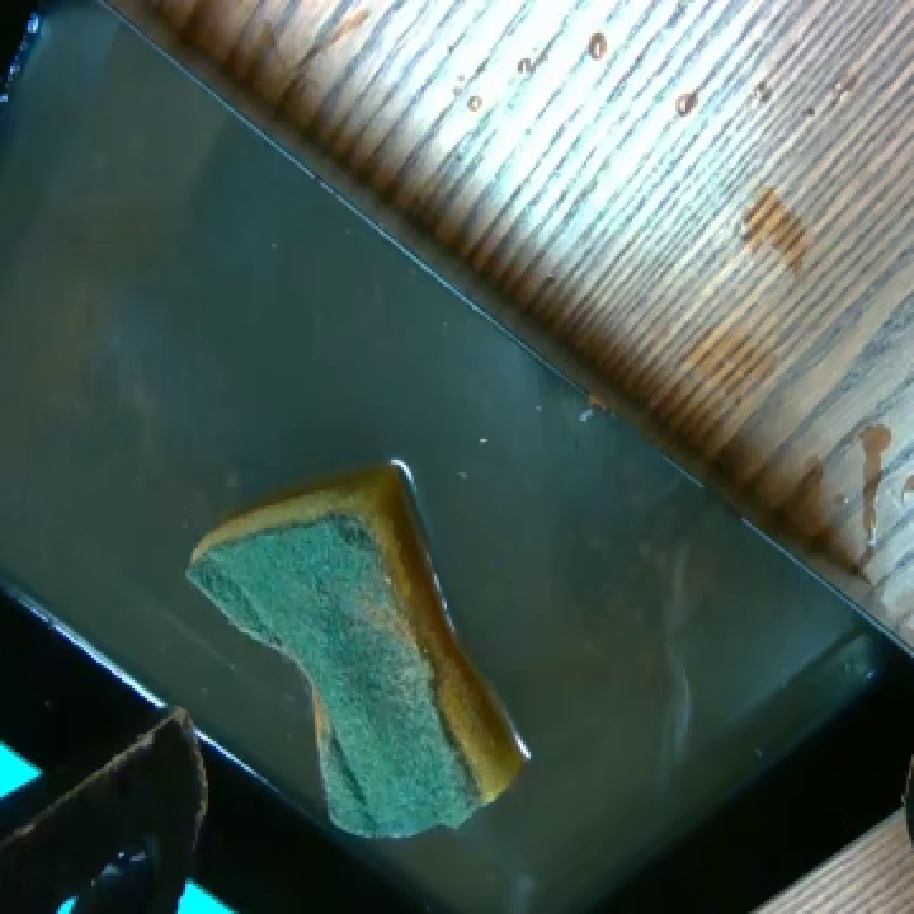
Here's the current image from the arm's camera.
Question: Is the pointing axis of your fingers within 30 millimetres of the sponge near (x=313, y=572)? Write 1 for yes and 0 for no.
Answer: 0

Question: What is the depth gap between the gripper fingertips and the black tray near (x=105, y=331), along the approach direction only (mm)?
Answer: 139 millimetres

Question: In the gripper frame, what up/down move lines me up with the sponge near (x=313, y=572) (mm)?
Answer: 39 millimetres down

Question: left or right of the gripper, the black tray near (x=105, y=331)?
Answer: left

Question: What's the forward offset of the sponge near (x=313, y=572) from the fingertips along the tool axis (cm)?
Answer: 9.9 centimetres

